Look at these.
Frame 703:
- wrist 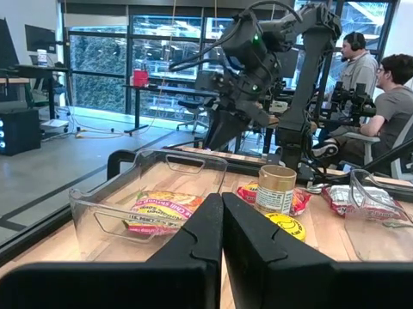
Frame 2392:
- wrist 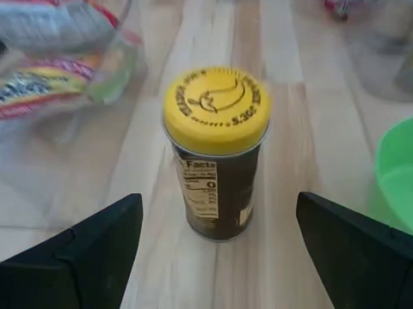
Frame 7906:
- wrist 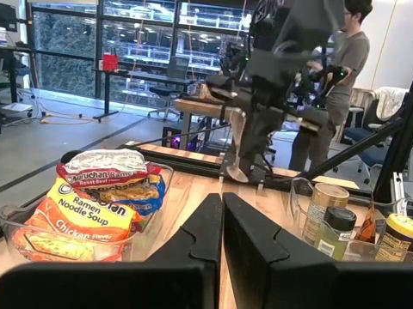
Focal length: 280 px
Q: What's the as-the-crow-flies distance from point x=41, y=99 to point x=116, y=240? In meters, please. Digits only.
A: 5.04
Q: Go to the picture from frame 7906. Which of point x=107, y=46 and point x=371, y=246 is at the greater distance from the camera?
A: point x=107, y=46
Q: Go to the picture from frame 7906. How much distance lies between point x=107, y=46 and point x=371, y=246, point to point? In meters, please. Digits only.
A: 4.69
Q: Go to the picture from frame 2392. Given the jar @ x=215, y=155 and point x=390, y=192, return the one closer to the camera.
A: jar @ x=215, y=155
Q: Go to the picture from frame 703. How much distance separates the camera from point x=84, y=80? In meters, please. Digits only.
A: 5.13
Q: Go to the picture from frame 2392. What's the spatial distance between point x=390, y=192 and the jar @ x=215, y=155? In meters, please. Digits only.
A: 0.16
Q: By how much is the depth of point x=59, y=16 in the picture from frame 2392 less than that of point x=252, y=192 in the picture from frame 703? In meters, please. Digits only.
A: 0.31
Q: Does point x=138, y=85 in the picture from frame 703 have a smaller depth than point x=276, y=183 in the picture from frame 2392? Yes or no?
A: No.
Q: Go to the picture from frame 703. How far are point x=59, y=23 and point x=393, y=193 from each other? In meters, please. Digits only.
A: 5.75
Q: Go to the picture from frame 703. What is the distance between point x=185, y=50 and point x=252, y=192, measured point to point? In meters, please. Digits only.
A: 4.48
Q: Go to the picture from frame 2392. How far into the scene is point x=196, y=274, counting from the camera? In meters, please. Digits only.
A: 0.18
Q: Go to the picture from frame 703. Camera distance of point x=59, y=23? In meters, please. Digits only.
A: 4.89
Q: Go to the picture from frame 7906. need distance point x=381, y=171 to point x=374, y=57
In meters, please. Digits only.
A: 3.59
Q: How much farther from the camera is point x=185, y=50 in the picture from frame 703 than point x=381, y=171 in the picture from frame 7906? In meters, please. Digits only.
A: 3.91
